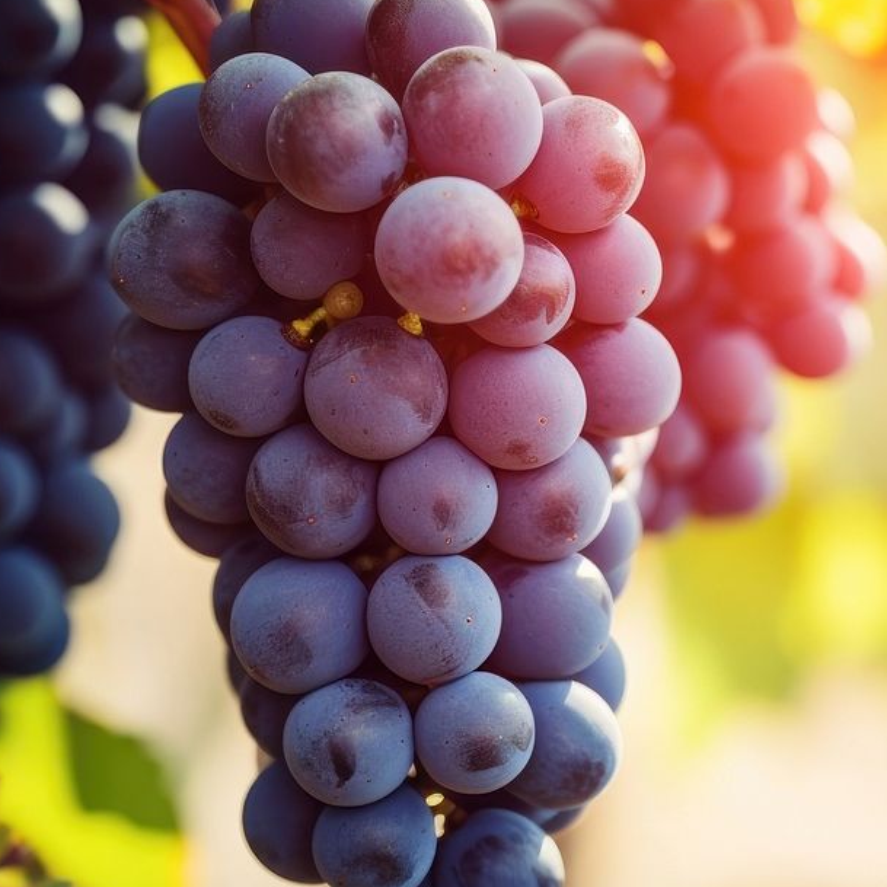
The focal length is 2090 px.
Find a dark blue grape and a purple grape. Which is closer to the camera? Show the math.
Dark blue grape: pixel (498, 877), depth ≈ 27.9 cm
Purple grape: pixel (449, 249), depth ≈ 25.0 cm
Comparison: 25.0 < 27.9
Closer to the camera: purple grape
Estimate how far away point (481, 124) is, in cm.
25.5
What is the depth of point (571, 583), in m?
0.280
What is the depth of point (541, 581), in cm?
27.9
